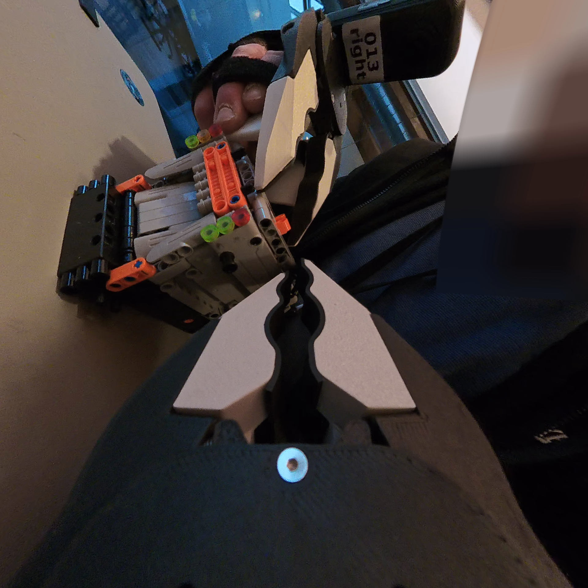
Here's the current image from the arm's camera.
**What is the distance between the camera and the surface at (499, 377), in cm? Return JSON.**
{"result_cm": 23.6}

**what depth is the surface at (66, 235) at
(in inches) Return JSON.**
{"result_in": 5.0}

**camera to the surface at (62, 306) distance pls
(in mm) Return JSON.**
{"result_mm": 114}

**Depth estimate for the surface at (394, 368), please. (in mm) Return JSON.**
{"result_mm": 74}

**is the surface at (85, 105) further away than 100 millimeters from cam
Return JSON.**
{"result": true}

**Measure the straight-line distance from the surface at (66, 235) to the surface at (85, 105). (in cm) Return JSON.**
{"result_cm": 13.9}

